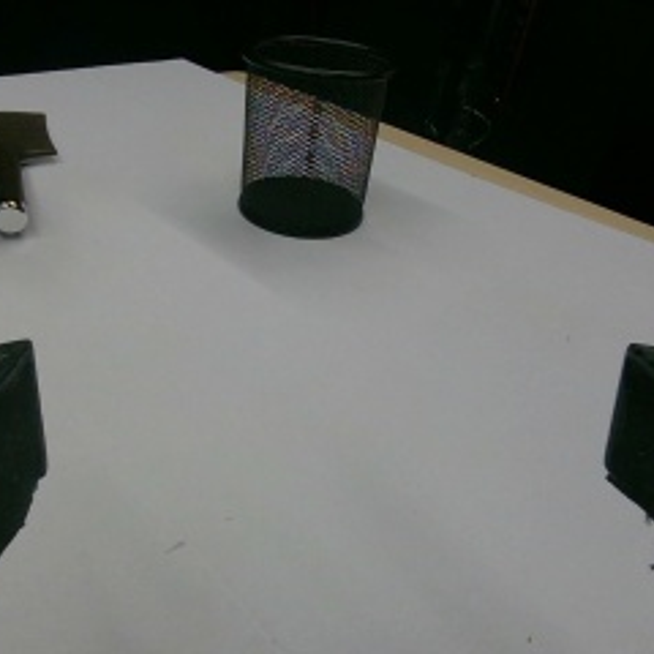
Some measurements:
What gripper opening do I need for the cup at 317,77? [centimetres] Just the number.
7.5
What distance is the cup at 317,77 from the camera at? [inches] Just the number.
12.0
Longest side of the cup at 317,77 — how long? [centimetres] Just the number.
12.2
